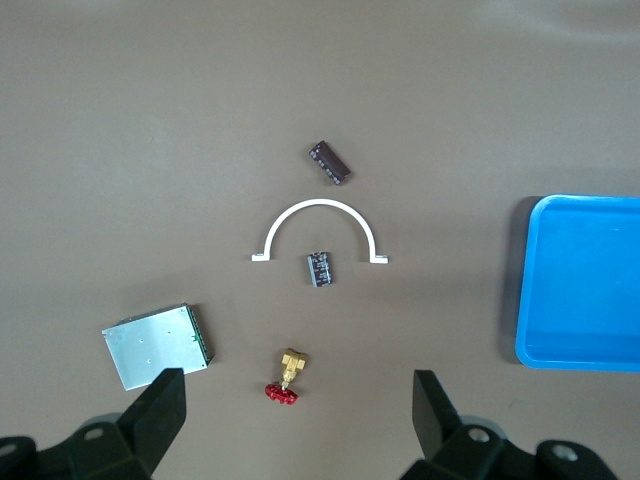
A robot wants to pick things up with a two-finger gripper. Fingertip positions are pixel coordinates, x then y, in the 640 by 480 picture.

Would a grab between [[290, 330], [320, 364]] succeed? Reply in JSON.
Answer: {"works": false, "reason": "slips"}

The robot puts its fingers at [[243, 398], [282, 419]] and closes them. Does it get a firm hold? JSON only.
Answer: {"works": false, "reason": "misses"}

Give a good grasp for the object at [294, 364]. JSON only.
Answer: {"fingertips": [[276, 367], [298, 378]]}

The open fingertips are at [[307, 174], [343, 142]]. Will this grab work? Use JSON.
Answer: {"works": true}

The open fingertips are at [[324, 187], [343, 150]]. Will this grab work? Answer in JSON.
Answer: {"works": true}

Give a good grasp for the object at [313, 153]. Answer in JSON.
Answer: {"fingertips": [[317, 174], [342, 152]]}

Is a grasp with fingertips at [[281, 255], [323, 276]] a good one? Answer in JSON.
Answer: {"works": false, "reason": "finger_hits_object"}

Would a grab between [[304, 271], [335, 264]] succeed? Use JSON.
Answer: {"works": true}

